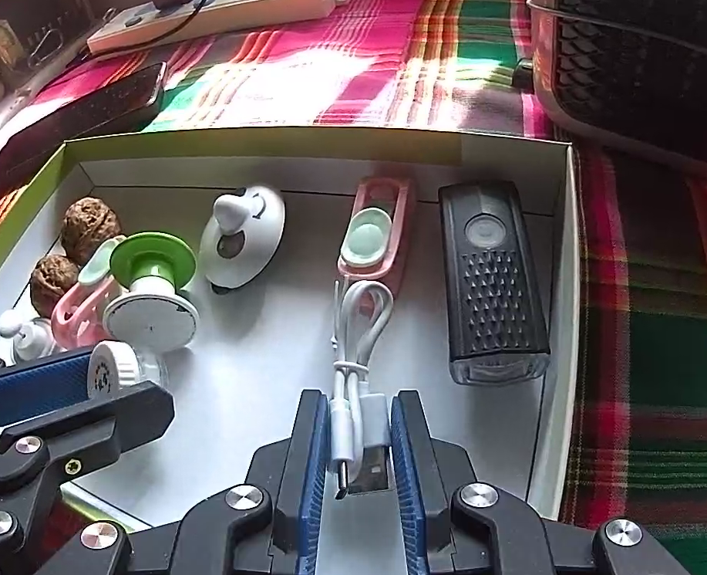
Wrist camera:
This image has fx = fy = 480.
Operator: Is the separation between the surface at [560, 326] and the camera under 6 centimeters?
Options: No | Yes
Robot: No
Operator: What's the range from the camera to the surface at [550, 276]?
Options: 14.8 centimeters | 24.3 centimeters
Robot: 14.8 centimeters
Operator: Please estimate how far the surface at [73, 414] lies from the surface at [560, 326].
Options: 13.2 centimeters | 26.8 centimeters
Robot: 13.2 centimeters
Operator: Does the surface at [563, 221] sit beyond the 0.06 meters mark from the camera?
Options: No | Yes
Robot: Yes
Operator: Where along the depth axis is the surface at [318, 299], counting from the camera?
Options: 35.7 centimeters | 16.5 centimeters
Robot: 16.5 centimeters
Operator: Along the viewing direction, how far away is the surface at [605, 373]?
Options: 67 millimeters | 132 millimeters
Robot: 132 millimeters
